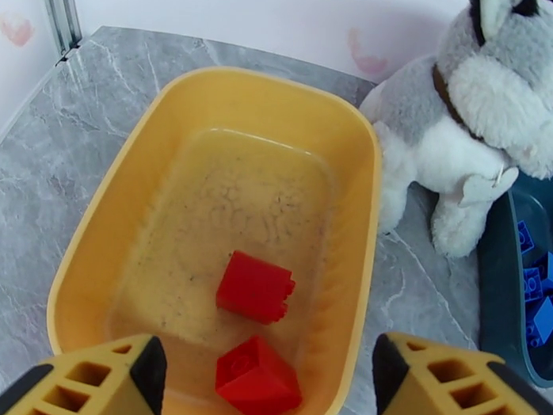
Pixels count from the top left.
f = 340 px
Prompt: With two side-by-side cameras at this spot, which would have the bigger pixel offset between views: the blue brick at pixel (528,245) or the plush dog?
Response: The plush dog

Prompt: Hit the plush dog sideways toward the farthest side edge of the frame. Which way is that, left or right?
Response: Left

